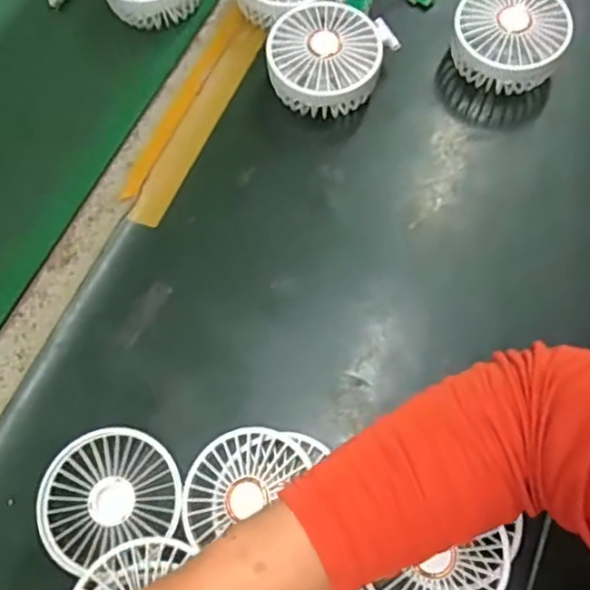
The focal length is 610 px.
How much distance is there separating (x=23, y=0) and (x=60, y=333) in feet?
1.081

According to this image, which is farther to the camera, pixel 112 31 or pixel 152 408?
pixel 112 31

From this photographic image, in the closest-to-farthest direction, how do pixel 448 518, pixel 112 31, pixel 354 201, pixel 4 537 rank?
pixel 448 518 < pixel 4 537 < pixel 354 201 < pixel 112 31

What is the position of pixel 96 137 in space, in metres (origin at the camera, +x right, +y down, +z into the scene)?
(-0.171, -0.136, 0.528)

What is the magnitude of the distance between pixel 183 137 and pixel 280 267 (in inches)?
5.34

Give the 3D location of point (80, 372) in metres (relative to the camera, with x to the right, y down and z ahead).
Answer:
(-0.151, 0.054, 0.434)

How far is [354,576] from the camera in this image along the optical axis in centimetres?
26.9

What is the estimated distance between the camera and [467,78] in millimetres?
482

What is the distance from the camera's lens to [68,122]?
52.3 centimetres

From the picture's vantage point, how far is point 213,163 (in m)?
0.480

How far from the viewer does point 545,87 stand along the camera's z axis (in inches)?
19.20

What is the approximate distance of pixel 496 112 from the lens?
491 millimetres

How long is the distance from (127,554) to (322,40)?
0.381 meters

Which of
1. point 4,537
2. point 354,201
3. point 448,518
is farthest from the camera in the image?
point 354,201

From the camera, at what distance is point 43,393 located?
42.3 centimetres

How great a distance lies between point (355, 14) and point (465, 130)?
0.418 feet

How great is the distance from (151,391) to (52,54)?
0.311 metres

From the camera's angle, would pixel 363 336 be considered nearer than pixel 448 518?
No

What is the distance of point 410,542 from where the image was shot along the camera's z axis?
279 mm

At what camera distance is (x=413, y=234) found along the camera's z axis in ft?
1.527

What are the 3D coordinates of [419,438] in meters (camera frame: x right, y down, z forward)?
(0.060, 0.069, 0.294)

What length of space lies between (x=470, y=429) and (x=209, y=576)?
135 millimetres
